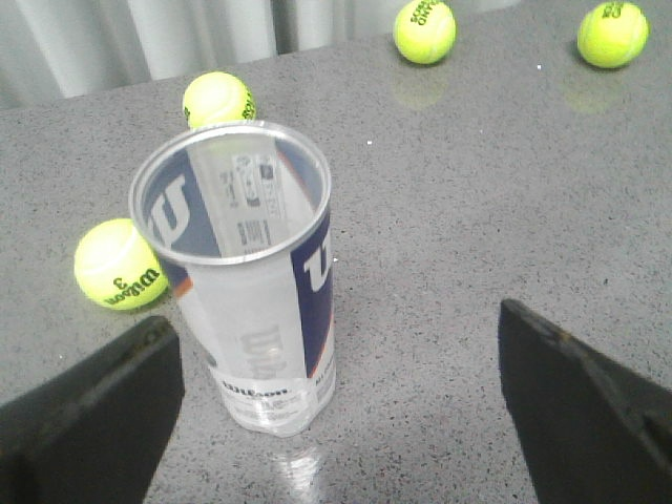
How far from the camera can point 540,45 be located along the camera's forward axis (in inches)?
24.03

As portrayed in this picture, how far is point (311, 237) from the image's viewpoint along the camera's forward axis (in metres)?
0.19

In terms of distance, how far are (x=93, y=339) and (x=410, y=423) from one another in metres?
0.24

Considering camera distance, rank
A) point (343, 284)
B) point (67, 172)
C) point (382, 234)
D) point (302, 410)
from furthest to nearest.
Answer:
point (67, 172) > point (382, 234) > point (343, 284) > point (302, 410)

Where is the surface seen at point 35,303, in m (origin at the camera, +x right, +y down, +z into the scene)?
(-0.236, 0.059, 0.406)

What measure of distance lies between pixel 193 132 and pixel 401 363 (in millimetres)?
231

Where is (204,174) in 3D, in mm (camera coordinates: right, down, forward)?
(-58, -24, 227)

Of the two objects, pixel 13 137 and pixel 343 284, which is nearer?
pixel 343 284

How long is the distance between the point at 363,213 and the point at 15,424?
40.0cm

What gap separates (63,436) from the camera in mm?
67

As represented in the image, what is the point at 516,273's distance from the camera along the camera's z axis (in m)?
0.41

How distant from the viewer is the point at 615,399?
0.07 m

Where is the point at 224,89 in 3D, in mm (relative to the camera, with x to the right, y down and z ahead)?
(-103, -128, 474)

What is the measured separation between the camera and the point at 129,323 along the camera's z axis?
39.3 cm

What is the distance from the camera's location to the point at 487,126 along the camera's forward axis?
526mm

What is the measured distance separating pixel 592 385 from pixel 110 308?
1.206ft

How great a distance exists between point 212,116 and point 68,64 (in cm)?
19.2

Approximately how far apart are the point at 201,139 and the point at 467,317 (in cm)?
25.6

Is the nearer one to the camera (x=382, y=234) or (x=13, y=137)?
(x=382, y=234)

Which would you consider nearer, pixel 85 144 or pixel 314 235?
pixel 314 235

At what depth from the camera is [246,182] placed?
0.24 m

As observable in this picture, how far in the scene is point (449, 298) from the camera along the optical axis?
40.2cm

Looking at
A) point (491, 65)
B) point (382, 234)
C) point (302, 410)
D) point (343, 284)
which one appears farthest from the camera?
point (491, 65)
